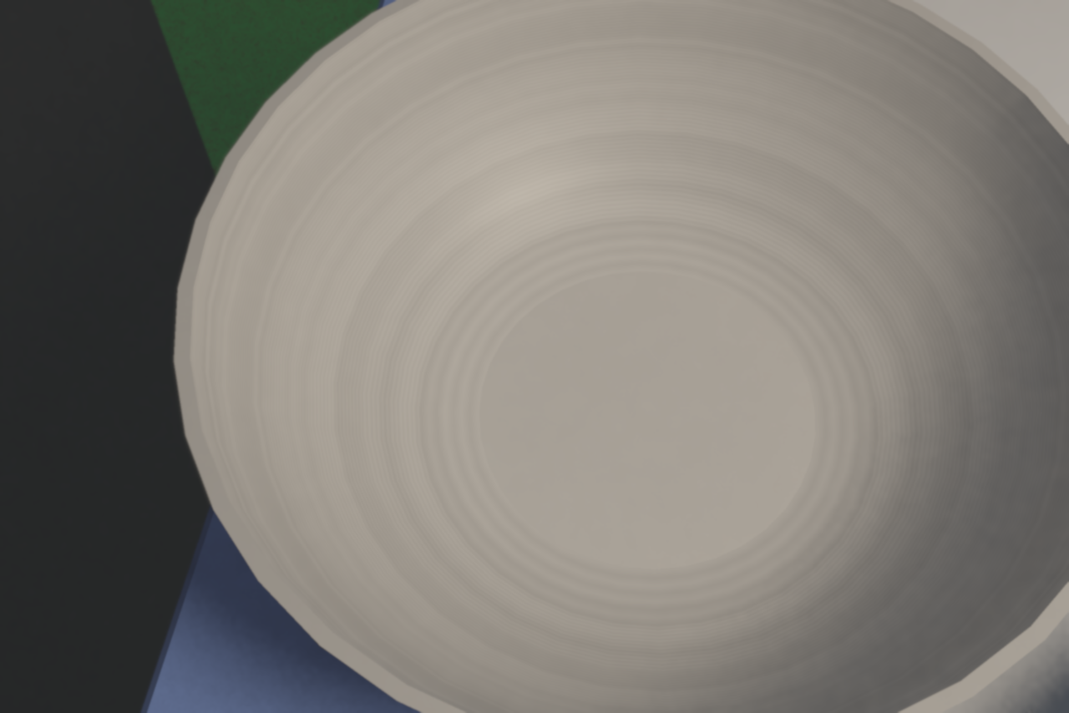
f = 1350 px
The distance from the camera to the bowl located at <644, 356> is 31.3 cm.
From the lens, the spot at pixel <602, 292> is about 32.2 cm away.
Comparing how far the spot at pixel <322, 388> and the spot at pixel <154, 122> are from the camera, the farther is the spot at pixel <154, 122>.
